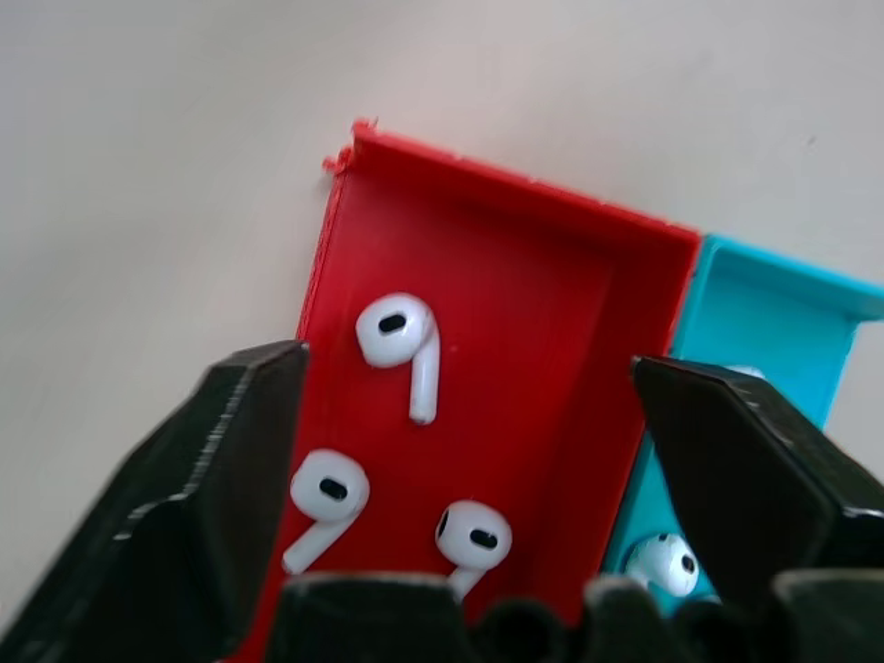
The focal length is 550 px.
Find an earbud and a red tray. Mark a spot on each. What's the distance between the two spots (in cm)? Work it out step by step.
Earbud: pixel (397, 332), depth ~ 12.4 cm
Red tray: pixel (547, 283), depth ~ 13.7 cm
Offset across the image ~ 3.9 cm
Depth offset = 13.7 - 12.4 = 1.3 cm
Straight-line distance = sqrt(offset across the image**2 + depth offset**2) = sqrt(3.9**2 + 1.3**2) = 4.1 cm
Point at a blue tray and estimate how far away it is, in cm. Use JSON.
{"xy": [803, 307], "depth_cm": 14.3}
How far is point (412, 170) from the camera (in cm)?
11.6
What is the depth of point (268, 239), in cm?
12.8
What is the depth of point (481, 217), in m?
0.132
